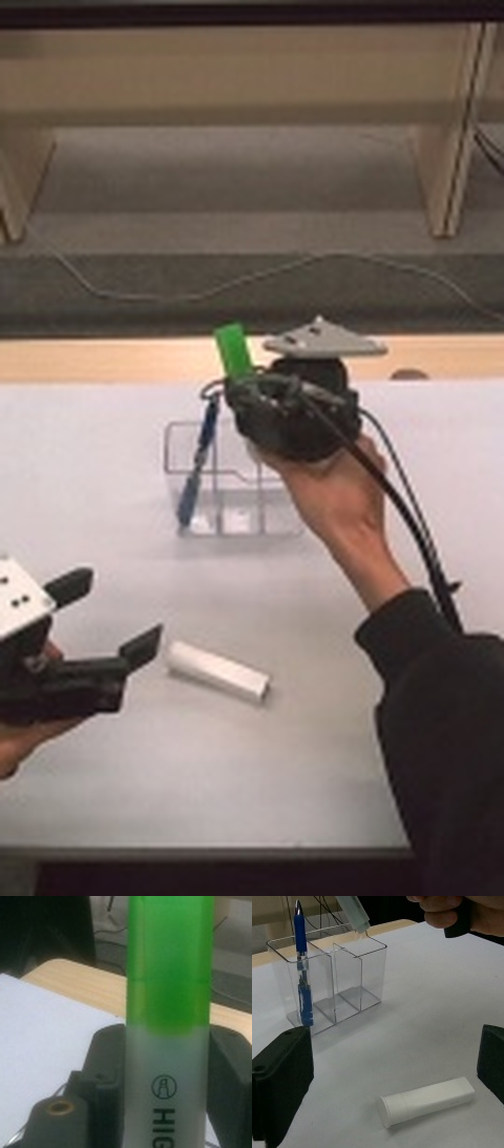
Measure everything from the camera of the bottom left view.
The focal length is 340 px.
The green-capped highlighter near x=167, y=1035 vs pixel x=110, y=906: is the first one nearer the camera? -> yes
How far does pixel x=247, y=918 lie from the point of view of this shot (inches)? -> 82.7 inches
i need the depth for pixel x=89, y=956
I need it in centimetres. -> 151.0 centimetres
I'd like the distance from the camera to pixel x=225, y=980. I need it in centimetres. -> 163.6 centimetres
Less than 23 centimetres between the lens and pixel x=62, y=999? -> no
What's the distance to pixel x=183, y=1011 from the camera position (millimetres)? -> 81 millimetres
